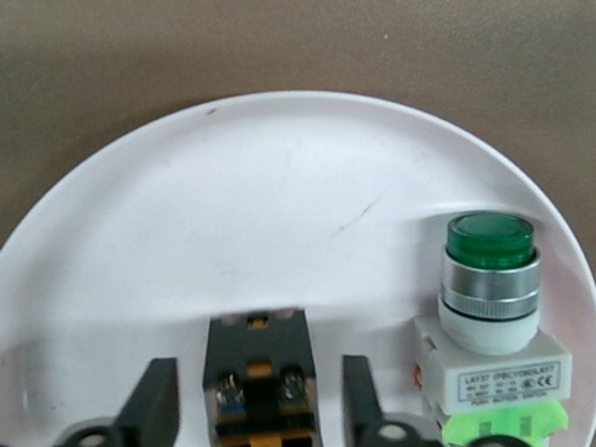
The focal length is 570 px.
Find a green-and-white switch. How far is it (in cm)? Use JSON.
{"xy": [491, 314], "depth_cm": 15.1}
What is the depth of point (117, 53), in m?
0.15
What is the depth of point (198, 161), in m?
0.16
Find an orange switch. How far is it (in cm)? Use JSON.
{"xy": [262, 402], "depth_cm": 14.8}
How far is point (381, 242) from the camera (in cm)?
16.9
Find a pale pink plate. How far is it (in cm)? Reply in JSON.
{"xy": [262, 197], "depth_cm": 16.2}
